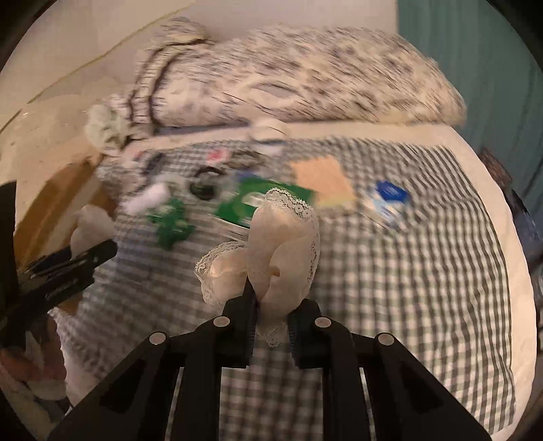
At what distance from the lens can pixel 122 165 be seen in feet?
1.193

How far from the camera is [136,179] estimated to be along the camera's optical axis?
0.374 metres

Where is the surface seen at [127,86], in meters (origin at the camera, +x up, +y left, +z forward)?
(0.471, 0.482, 0.451)

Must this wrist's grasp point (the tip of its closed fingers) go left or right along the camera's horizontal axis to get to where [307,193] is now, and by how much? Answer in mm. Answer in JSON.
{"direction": "right", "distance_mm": 36}

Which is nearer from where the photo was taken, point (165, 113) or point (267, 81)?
point (267, 81)

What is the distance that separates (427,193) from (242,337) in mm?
350

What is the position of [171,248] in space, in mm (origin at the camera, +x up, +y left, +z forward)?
(-31, 149, 288)

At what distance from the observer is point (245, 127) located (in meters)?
0.505

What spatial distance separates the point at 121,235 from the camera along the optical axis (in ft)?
1.050

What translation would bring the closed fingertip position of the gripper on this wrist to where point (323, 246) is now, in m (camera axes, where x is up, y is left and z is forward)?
(0.012, -0.064, 0.129)

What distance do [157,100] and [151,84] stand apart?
69mm

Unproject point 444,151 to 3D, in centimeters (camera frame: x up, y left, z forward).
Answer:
(16.3, -37.1, 31.4)

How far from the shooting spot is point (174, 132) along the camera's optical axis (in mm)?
594

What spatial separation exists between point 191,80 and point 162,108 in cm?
11.2

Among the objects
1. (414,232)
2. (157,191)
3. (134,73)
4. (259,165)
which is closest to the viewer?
(414,232)

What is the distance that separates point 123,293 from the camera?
247mm

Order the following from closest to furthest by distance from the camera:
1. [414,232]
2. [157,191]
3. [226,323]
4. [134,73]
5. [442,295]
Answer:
[226,323] < [442,295] < [414,232] < [157,191] < [134,73]

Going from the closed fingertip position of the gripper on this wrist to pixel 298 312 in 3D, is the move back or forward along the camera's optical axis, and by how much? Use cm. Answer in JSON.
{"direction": "back", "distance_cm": 4.4}

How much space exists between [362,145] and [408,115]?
23.9 cm

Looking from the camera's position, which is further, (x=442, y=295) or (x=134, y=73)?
(x=134, y=73)

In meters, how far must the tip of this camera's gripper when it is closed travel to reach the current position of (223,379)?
0.142

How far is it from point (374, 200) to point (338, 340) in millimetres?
252

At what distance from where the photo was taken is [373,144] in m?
0.372

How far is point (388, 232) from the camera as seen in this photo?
0.252m

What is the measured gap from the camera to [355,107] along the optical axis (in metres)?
0.412

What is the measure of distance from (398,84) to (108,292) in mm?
777

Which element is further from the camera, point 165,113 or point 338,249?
point 165,113
